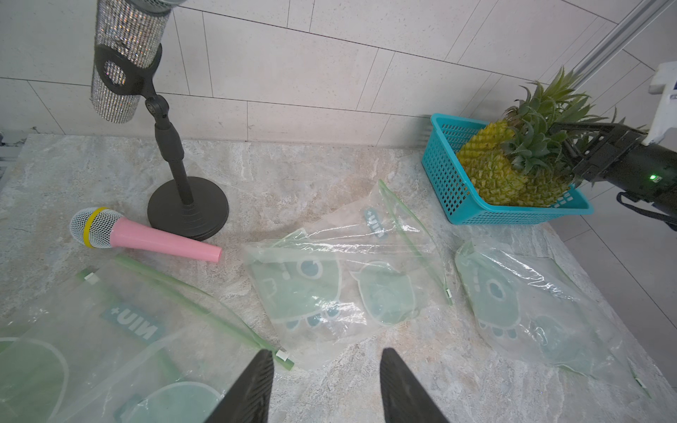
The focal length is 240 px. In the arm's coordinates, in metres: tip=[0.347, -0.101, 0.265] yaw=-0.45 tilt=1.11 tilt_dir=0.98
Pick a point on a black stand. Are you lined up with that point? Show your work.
Black stand: at (189, 201)
Where the gripper would land if lowered vertically: (275, 387)
Error right in the image ~ -0.160 m
Error up in the image ~ 0.216 m
Image right, in the arm's axes = (cos(yaw), sin(yaw)) = (cos(-0.45), sin(-0.45)) = (0.900, -0.435)
Image up, in the arm's axes = (-sin(yaw), cos(yaw)) = (0.435, 0.900)
Move = error right * image right + error up * image up = -0.160 * (0.900, -0.435) + 0.216 * (0.435, 0.900) = (-0.050, 0.264) m
Goal = tip + move = (0.347, -0.101) + (-0.050, 0.264) = (0.297, 0.163) m
Distance to move = sqrt((-0.050)**2 + 0.264**2) = 0.269 m
Lined up (within 0.02 m)? 0.269 >= 0.02, so no
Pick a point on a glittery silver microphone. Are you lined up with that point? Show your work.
Glittery silver microphone: at (130, 21)
Where the gripper would land if lowered vertically: (275, 387)
Error right in the image ~ -0.152 m
Error up in the image ~ 0.198 m
Image right, in the arm's axes = (cos(yaw), sin(yaw)) = (cos(-0.45), sin(-0.45)) = (0.900, -0.435)
Image up, in the arm's axes = (-sin(yaw), cos(yaw)) = (0.435, 0.900)
Move = error right * image right + error up * image up = -0.152 * (0.900, -0.435) + 0.198 * (0.435, 0.900) = (-0.051, 0.244) m
Goal = tip + move = (0.347, -0.101) + (-0.051, 0.244) = (0.296, 0.143) m
Distance to move = sqrt((-0.051)**2 + 0.244**2) = 0.249 m
Lined up (within 0.02 m)? 0.249 >= 0.02, so no
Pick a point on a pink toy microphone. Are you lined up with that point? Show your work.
Pink toy microphone: at (102, 230)
Where the gripper would land if lowered vertically: (275, 387)
Error right in the image ~ -0.233 m
Error up in the image ~ 0.146 m
Image right, in the arm's axes = (cos(yaw), sin(yaw)) = (cos(-0.45), sin(-0.45)) = (0.900, -0.435)
Image up, in the arm's axes = (-sin(yaw), cos(yaw)) = (0.435, 0.900)
Move = error right * image right + error up * image up = -0.233 * (0.900, -0.435) + 0.146 * (0.435, 0.900) = (-0.146, 0.233) m
Goal = tip + move = (0.347, -0.101) + (-0.146, 0.233) = (0.201, 0.132) m
Distance to move = sqrt((-0.146)**2 + 0.233**2) = 0.275 m
Lined up (within 0.02 m)? 0.275 >= 0.02, so no
